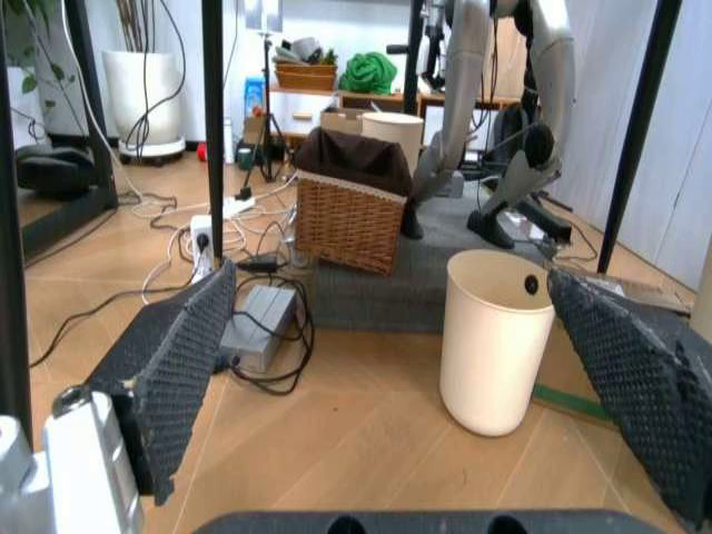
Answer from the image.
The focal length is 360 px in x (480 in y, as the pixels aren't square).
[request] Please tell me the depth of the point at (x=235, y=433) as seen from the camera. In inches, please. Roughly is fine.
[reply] 30 inches.
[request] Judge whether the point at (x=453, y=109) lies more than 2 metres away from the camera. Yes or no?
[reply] No.
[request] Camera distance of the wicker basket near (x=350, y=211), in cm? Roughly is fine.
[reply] 101 centimetres.
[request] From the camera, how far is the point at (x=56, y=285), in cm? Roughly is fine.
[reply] 114 centimetres.
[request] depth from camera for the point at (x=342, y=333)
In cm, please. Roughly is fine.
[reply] 104 centimetres.
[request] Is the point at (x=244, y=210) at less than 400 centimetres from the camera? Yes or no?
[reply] Yes.
